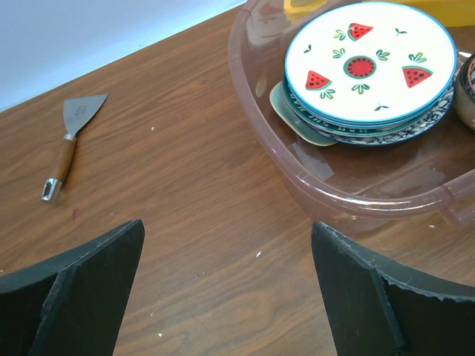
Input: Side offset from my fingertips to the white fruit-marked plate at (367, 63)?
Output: Something like 0.175 metres right.
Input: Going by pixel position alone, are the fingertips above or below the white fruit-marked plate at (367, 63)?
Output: In the shot, the fingertips are below the white fruit-marked plate at (367, 63).
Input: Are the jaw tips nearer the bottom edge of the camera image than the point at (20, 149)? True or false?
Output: True.
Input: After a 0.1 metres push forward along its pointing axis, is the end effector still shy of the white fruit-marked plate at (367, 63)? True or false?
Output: True
